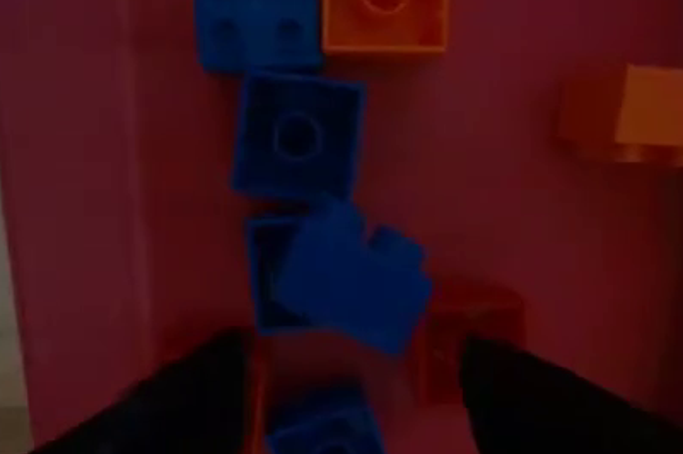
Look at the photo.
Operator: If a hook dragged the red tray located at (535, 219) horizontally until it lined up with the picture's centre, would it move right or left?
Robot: Left.
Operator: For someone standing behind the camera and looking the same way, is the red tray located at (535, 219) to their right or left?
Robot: Right.
